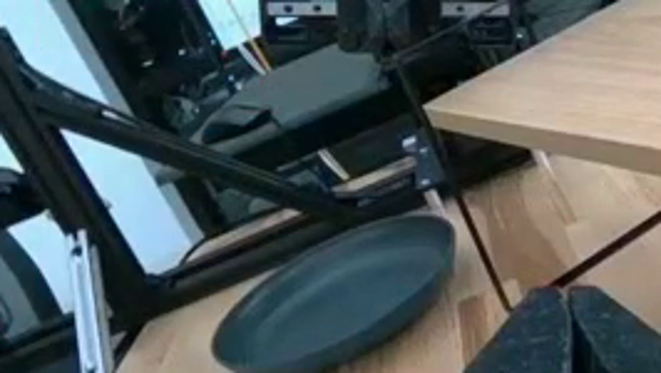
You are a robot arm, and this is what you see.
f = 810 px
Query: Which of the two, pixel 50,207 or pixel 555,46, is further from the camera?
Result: pixel 50,207
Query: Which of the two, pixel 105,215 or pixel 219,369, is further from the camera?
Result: pixel 105,215
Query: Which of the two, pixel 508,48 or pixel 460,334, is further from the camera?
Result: pixel 508,48
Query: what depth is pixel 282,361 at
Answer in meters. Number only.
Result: 0.579
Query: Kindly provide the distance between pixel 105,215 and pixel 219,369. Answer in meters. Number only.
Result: 0.243
